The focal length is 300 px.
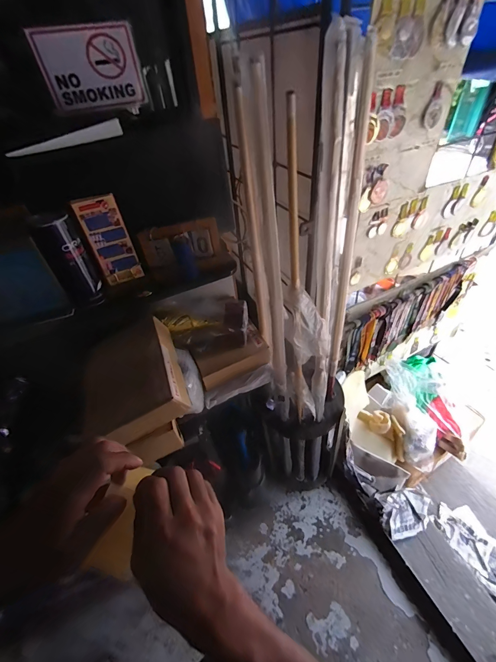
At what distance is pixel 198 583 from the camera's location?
0.26m

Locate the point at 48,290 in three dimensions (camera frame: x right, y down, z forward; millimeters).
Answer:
(-440, -91, 659)

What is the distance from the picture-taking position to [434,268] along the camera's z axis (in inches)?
47.79

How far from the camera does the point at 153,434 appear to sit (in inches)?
25.81

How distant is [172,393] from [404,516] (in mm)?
1128

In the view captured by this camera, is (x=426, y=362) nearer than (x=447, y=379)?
Yes

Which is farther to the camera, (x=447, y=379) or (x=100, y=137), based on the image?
(x=447, y=379)

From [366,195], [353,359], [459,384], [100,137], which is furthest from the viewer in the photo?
[459,384]

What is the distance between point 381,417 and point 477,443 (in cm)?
98.0

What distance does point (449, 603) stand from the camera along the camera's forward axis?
1.01 m

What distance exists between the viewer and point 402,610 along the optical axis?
1.03 metres

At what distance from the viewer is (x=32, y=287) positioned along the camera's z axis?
64.0 centimetres

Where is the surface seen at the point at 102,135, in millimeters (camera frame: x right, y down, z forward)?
(-274, -371, 557)

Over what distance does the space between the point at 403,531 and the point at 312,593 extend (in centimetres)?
41.6

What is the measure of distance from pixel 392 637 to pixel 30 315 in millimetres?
1451

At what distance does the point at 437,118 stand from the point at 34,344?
113.7 cm

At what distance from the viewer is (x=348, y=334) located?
3.881 ft

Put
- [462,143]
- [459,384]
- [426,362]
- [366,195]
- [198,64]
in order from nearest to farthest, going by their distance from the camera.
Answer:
[198,64] → [366,195] → [462,143] → [426,362] → [459,384]

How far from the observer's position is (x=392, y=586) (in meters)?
1.07

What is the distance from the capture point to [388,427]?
1.30 metres

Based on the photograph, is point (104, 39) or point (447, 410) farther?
point (447, 410)

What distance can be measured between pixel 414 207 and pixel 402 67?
408mm

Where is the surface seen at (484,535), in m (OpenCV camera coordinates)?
(0.987, 0.849, 1.236)
